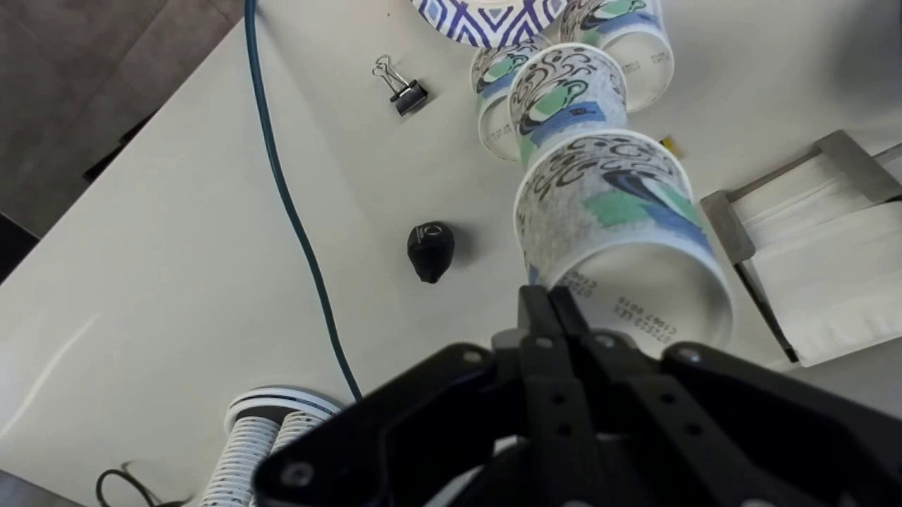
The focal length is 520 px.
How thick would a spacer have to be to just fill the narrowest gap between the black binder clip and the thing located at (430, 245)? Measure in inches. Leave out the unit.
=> 5.3
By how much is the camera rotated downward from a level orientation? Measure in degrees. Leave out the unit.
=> 51
